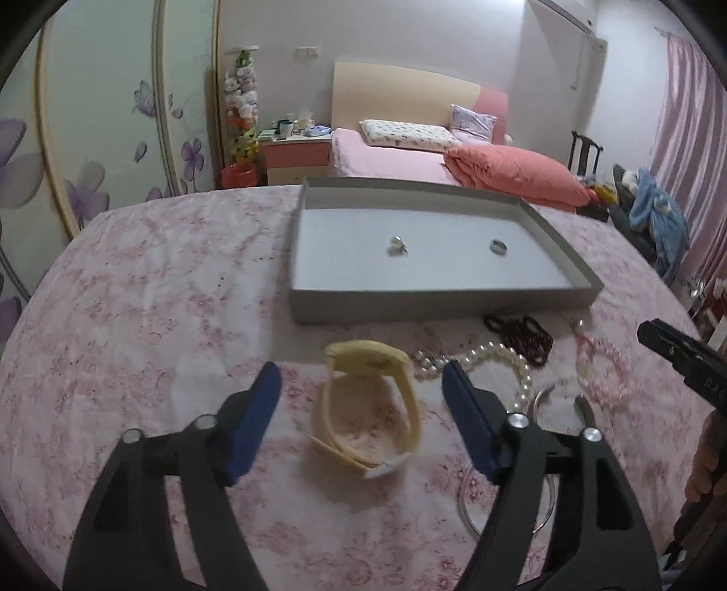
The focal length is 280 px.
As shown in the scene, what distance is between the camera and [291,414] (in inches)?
6.14

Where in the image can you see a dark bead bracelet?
(521, 335)

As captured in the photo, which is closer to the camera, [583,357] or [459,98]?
[583,357]

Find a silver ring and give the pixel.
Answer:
(498, 247)

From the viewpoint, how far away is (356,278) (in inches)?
9.73

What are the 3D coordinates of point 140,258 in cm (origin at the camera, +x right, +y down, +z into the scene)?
(-25.7, -4.4, 24.6)

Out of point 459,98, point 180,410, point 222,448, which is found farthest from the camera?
point 459,98

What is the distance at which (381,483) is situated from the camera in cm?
13.0

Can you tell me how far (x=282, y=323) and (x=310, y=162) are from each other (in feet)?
5.93

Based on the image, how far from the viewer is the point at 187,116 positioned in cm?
114.2

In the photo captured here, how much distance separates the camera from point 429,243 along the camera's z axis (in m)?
0.30

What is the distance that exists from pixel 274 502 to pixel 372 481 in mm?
56

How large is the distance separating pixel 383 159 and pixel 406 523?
1.56m

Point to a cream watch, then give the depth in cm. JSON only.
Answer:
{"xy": [368, 409], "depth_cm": 16.4}

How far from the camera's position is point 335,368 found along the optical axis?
15.8cm

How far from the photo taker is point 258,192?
0.37 meters

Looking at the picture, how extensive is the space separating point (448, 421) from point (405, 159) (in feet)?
5.11

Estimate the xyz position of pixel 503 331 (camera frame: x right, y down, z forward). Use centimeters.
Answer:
(11.9, 2.9, 21.5)

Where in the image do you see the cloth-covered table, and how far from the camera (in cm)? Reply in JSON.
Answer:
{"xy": [135, 318], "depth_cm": 18.9}

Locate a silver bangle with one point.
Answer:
(552, 490)

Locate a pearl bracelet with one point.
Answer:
[491, 363]

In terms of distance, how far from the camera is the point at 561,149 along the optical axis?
2.10 m
